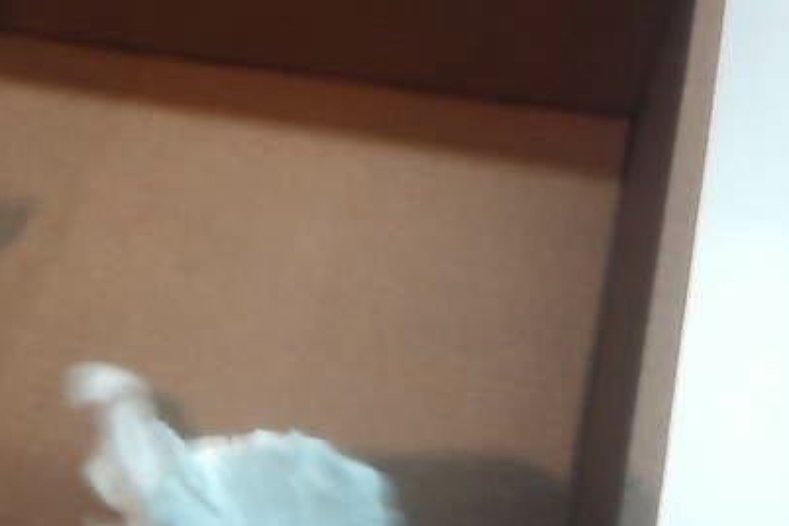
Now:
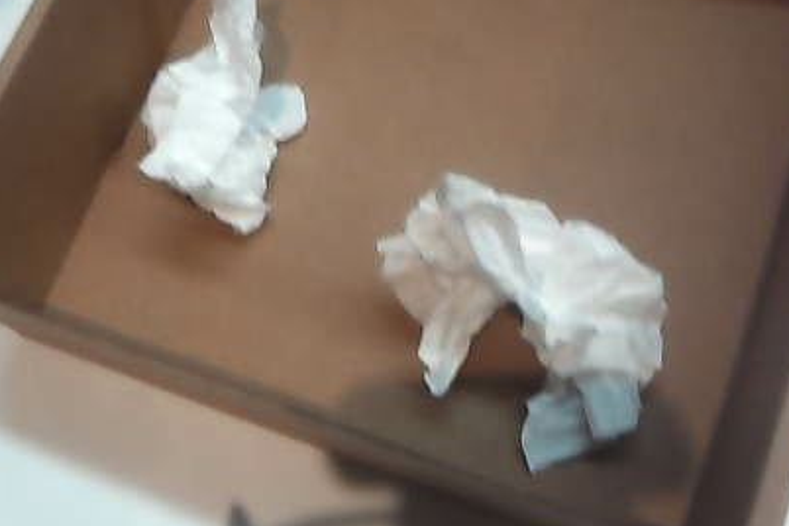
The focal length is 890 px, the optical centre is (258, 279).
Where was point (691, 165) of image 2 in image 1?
[477, 367]
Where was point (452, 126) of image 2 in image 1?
[203, 320]
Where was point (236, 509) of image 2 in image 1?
out of view
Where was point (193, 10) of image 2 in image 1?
out of view
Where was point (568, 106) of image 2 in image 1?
[336, 295]
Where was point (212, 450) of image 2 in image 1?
out of view
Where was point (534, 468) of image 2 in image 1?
out of view
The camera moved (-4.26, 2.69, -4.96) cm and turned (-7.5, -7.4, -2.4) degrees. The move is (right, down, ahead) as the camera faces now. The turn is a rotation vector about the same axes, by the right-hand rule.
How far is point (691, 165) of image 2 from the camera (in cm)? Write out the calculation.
In image 1: (477, 367)
Lens distortion: small
With the camera's turn undone = (477, 367) rotated by (7.5, 7.4, 2.4) degrees = (601, 263)
Disparity in y = 263 − 165 = 98 px
Pixels from centre = 263 − 279 = -16 px
Depth = (focal length × move down − pixels from centre × move ahead) / disparity = (890 × 2.69 − (-16) × (-4.96)) / 98 = (2394.1 − 79.36) / 98 = 2314.74 / 98 = 23.6 cm
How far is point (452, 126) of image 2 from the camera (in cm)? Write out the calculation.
In image 1: (203, 320)
Lens distortion: small
With the camera's turn undone = (203, 320) rotated by (7.5, 7.4, 2.4) degrees = (319, 203)
Disparity in x = 319 − 452 = -133 px
Pixels from centre = 319 − 258 = 61 px
Depth = (focal length × move right − pixels from centre × move ahead) / disparity = (890 × (-4.26) − 61 × (-4.96)) / (-133) = (-3791.4 − (-302.56)) / (-133) = -3488.84 / (-133) = 26.2 cm
